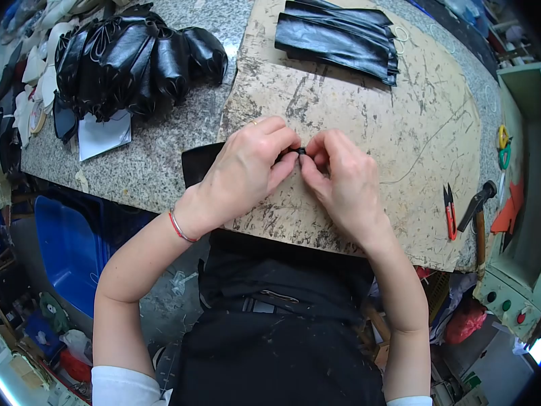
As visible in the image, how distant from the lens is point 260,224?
10.24 inches

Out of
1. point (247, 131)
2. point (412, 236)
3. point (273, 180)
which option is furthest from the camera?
point (412, 236)

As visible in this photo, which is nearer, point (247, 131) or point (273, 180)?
point (247, 131)

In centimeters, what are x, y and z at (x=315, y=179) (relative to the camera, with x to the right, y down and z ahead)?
(4.8, -2.5, 21.8)

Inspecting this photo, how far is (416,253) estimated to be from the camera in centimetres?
27.0

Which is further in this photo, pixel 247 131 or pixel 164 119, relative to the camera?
pixel 164 119

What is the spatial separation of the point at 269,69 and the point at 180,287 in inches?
45.87

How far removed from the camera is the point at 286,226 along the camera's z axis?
0.260 meters

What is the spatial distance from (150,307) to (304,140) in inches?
54.39

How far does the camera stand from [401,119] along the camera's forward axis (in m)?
0.233

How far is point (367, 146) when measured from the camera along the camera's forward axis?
0.792 ft

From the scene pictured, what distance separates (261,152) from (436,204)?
11.38 inches

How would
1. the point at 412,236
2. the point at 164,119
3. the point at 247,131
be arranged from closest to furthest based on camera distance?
1. the point at 247,131
2. the point at 164,119
3. the point at 412,236

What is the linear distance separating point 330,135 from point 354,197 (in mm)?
65

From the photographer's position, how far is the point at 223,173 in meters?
0.180

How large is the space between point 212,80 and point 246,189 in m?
0.158

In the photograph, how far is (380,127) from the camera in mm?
236

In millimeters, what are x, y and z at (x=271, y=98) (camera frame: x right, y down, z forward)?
(3, -127, 230)

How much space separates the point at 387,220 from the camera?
0.678ft

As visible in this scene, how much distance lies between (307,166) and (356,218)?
0.253 ft

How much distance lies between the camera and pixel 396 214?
258 mm

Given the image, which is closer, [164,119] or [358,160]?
[358,160]

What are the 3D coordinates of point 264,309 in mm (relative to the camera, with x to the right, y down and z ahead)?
(-7, 162, 289)
